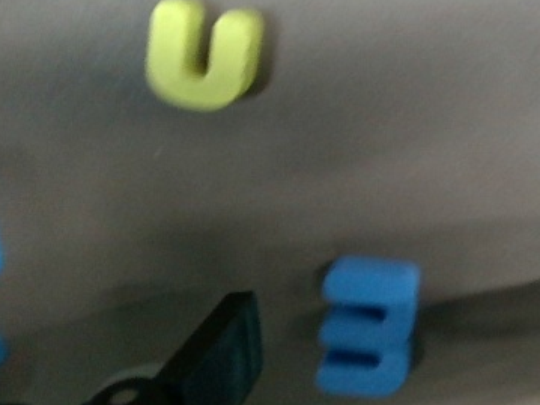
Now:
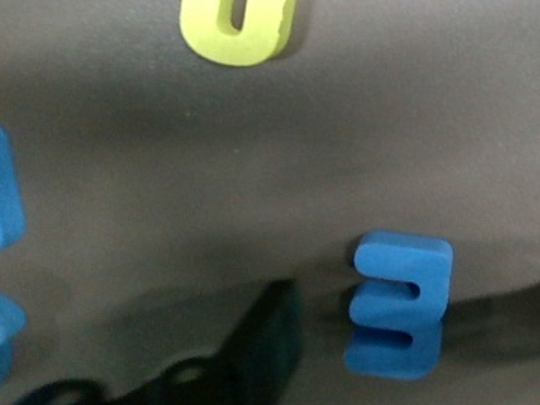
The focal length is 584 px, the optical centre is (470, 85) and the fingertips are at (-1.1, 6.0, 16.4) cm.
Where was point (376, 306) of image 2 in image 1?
[342, 331]
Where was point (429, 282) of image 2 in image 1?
[395, 308]
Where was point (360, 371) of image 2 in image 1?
[329, 389]
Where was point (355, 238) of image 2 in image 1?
[326, 258]
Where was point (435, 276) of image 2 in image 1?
[401, 301]
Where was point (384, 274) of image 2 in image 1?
[349, 302]
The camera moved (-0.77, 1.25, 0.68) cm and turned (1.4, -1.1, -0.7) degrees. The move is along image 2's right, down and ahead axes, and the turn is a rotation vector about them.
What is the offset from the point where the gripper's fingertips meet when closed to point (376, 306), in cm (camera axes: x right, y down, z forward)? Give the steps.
Match in image 1: (342, 331)
Lens distortion: small
Without the rotation = (342, 331) rotated by (-1.4, 1.1, 0.7) degrees = (349, 345)
Disparity in y = 345 - 306 = 39 px
Pixels from centre = 345 - 85 = 260 px
Depth = (focal length * move down - pixels from centre * move ahead) / disparity = (584 * 1.25 - 260 * 0.68) / 39 = (730 - 176.8) / 39 = 553.2 / 39 = 14.2 cm
Right of the camera = (x - centre x) * depth / focal length = (376 - 470) * 14.2 / 584 = -2.3 cm
Down from the camera = (y - centre y) * depth / focal length = (306 - 85) * 14.2 / 584 = 5.4 cm
Offset = (right, down, depth) - fingertips = (-2.3, 5.4, 14.2) - (-1.1, 6.0, 16.4) = (-1.2, -0.6, -2.2) cm
Would closing now pinch that exact spot? yes
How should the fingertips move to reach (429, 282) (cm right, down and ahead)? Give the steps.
Match in image 1: (395, 308)
Lens distortion: small
Without the rotation = (395, 308) rotated by (-1.4, 1.1, 0.7) degrees = (403, 323)
Disparity in y = 323 - 282 = 41 px
Pixels from centre = 323 - 85 = 238 px
Depth = (focal length * move down - pixels from centre * move ahead) / disparity = (584 * 1.25 - 238 * 0.68) / 41 = (730 - 161.84) / 41 = 568.16 / 41 = 13.9 cm
Right of the camera = (x - centre x) * depth / focal length = (429 - 470) * 13.9 / 584 = -1.0 cm
Down from the camera = (y - centre y) * depth / focal length = (282 - 85) * 13.9 / 584 = 4.7 cm
Offset = (right, down, depth) - fingertips = (-1.0, 4.7, 13.9) - (-1.1, 6.0, 16.4) = (0.1, -1.3, -2.5) cm
Would closing now pinch that exact spot? maybe
